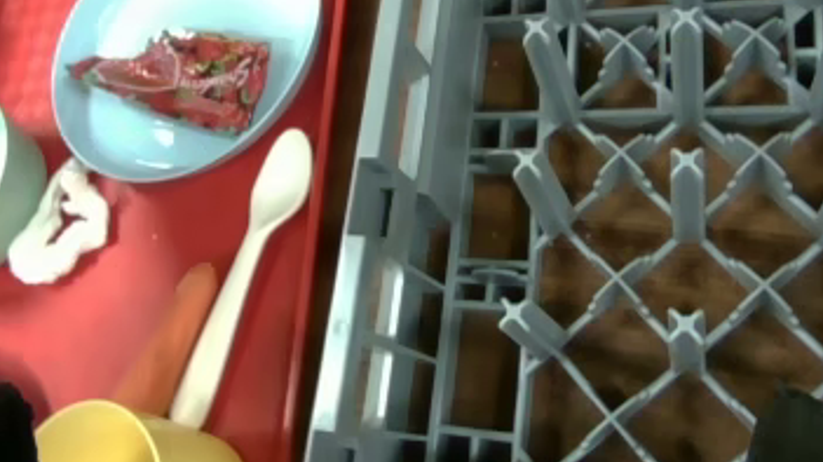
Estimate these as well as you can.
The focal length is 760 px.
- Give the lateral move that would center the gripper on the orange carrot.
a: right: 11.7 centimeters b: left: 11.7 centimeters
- b
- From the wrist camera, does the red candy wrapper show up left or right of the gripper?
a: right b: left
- b
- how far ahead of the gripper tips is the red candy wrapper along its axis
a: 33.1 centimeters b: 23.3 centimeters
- a
